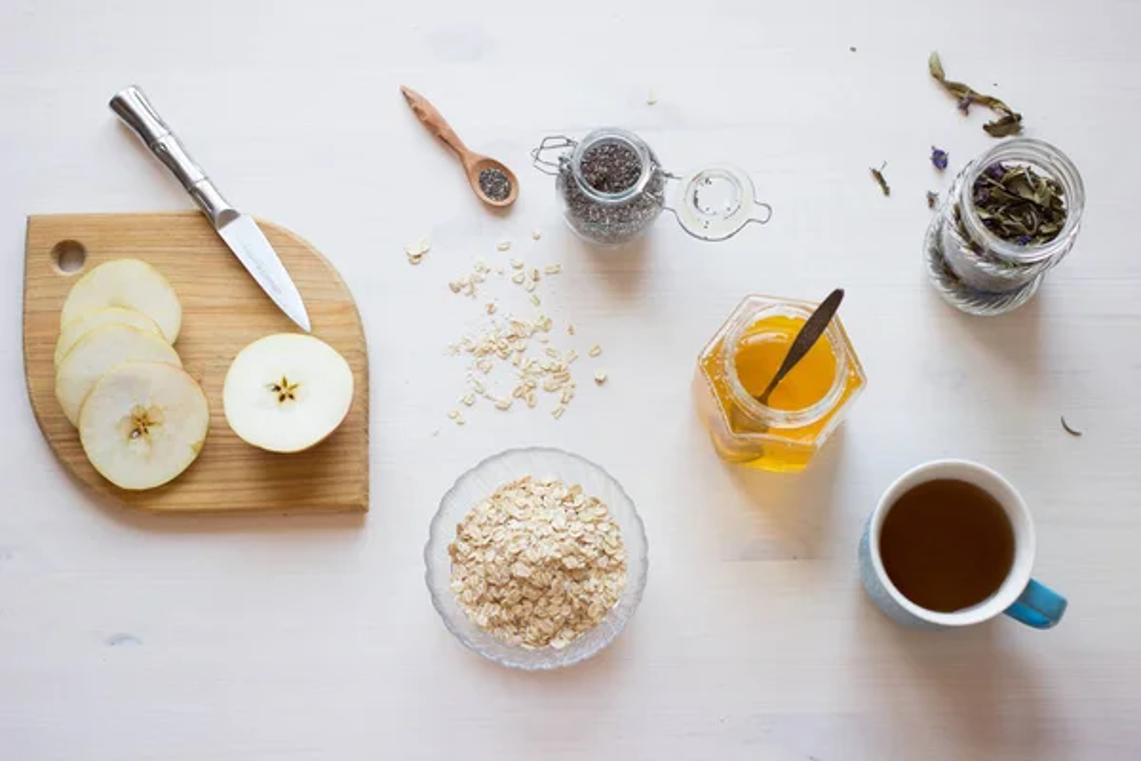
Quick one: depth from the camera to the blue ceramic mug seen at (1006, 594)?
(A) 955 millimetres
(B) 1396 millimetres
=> A
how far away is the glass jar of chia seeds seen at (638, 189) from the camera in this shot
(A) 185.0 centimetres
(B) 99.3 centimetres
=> B
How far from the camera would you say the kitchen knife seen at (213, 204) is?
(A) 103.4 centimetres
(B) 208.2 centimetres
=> A
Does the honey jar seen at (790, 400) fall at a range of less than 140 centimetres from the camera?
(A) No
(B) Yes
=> B
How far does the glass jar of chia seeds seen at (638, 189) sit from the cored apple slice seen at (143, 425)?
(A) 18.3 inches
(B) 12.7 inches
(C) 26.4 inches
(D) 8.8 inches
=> B
